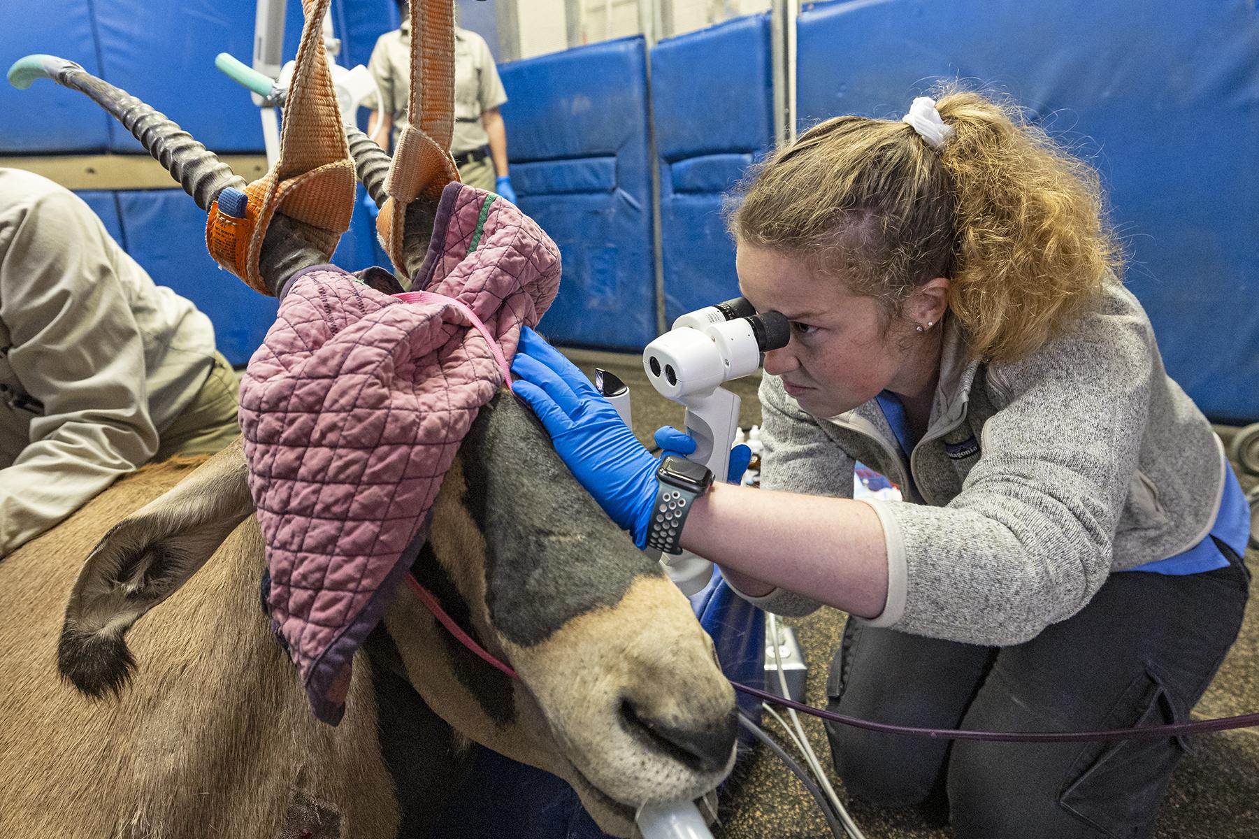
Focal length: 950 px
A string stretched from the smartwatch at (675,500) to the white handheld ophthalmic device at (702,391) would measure 5.7 inches.
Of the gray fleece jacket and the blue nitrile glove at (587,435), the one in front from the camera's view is the blue nitrile glove.
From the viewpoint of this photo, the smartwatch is 28.2 inches away.
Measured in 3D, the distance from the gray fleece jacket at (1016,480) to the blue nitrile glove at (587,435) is 15.0 inches.
